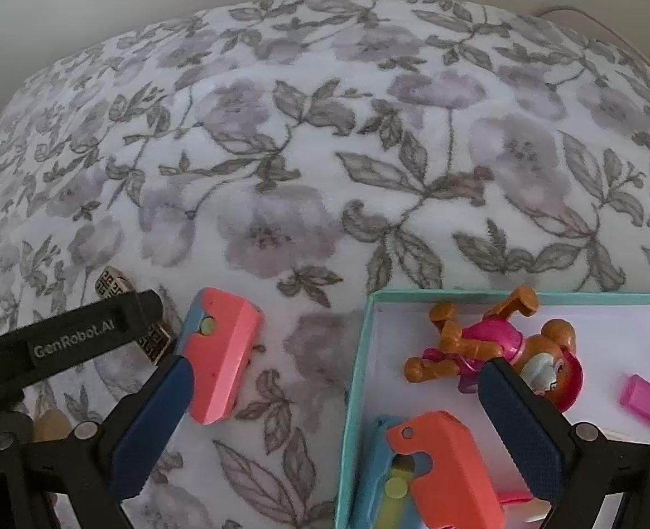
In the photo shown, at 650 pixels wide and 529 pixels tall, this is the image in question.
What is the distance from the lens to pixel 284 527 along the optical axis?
5.67 inches

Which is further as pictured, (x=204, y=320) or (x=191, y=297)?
(x=191, y=297)

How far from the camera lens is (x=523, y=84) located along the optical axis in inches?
8.14

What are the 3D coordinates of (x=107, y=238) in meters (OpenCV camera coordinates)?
(-0.170, -0.019, 0.230)

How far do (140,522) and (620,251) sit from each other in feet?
1.155

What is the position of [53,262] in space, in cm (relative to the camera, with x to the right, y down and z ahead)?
(-24.2, 0.0, 23.6)

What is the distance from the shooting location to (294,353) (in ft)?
0.579

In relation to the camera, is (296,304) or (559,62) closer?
(296,304)

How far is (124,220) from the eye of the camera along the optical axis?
9.09 inches

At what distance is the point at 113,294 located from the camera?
0.193m

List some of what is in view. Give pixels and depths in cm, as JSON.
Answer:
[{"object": "orange-and-blue plastic toy pistol", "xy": [438, 472], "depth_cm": 11.6}, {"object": "teal-rimmed shallow cardboard box", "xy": [388, 333], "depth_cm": 16.7}]

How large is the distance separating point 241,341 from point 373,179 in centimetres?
12.0

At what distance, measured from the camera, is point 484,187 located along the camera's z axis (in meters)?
0.186

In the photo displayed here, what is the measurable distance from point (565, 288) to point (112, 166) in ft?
1.120

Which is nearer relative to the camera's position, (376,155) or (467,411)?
(467,411)

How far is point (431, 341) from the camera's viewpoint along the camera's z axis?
0.162m

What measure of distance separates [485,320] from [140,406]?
128 millimetres

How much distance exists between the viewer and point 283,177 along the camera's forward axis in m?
0.209
